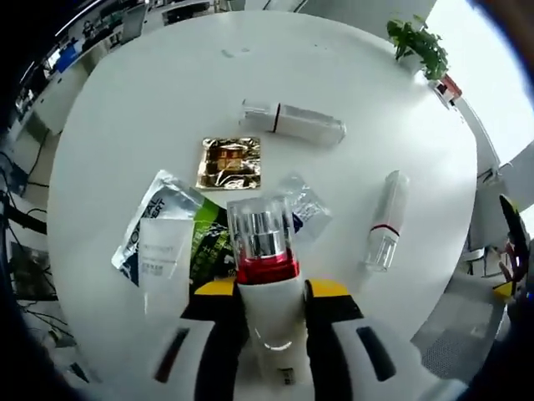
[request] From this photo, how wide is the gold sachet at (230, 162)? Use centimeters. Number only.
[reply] 6.5
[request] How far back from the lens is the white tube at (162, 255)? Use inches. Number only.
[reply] 5.0
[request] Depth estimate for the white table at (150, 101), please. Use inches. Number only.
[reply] 7.8
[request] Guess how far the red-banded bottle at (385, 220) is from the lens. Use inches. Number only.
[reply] 6.1
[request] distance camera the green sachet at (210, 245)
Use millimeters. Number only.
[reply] 146
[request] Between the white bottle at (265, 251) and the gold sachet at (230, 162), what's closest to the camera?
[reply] white bottle
